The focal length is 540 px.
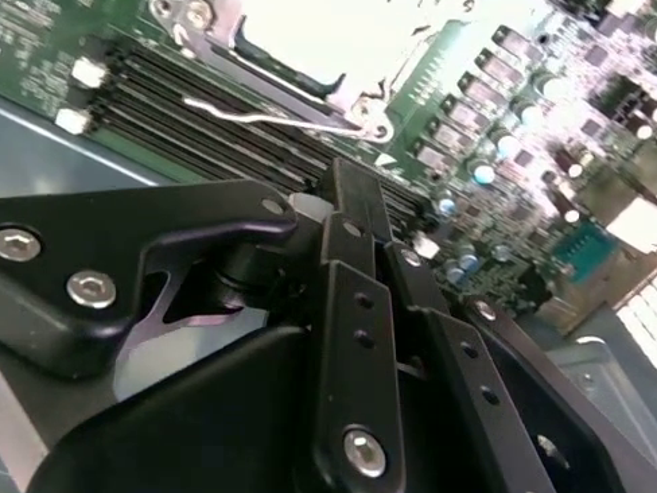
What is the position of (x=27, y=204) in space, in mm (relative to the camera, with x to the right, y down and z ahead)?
(-45, -6, 78)

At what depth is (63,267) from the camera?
7.1 centimetres

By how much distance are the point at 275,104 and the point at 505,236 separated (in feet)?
0.391

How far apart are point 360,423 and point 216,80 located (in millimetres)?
166

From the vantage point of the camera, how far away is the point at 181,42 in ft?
0.621

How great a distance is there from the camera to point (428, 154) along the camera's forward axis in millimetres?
214

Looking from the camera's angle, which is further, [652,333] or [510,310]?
[510,310]

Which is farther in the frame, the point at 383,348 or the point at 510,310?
the point at 510,310

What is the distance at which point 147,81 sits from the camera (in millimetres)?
196

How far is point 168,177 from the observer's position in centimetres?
22.2

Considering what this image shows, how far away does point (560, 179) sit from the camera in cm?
23.0

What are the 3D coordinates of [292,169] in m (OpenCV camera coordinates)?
(-0.015, -0.032, 0.220)

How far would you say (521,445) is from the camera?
0.077 m

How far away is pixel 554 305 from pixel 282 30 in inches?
6.34

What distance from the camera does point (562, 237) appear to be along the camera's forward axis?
24.5cm

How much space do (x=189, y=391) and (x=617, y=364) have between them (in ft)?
0.631

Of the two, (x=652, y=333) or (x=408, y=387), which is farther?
(x=652, y=333)

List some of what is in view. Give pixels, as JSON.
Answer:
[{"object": "thin wire lever", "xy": [269, 119]}]
